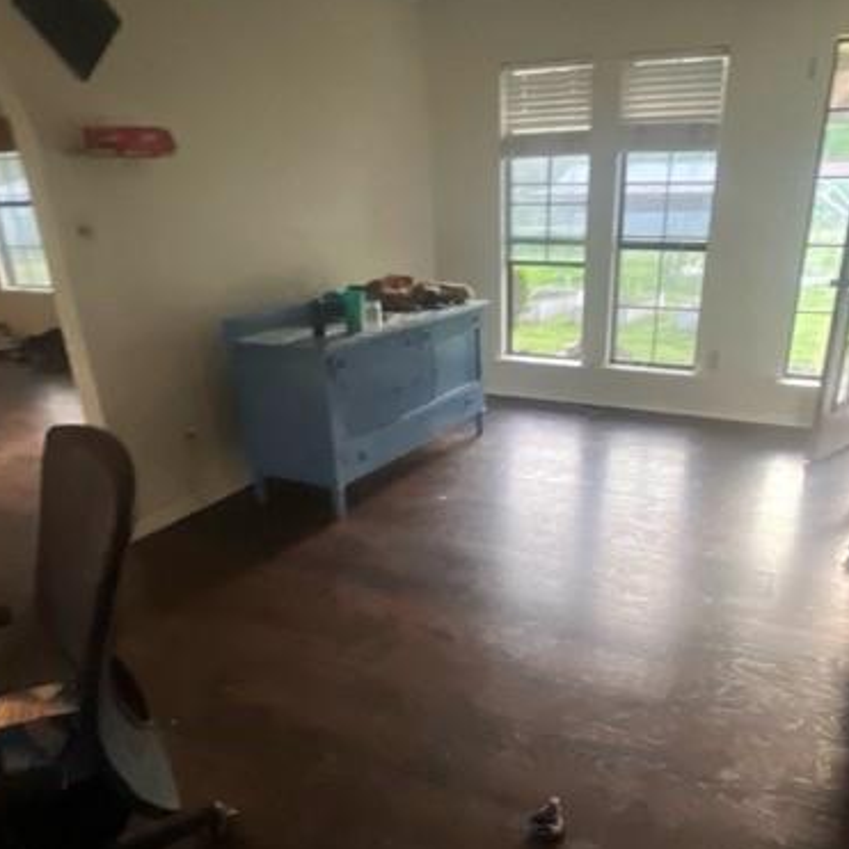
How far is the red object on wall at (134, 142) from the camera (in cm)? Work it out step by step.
Endpoints: (80, 142), (177, 142)
True span ≈ 37.8 cm
Apparent span = 177 - 80 = 97 px
Focal length ≈ 760 px
Distance = focal length · true span / apparent span = 760 · 37.8 / 97 = 296.2 cm
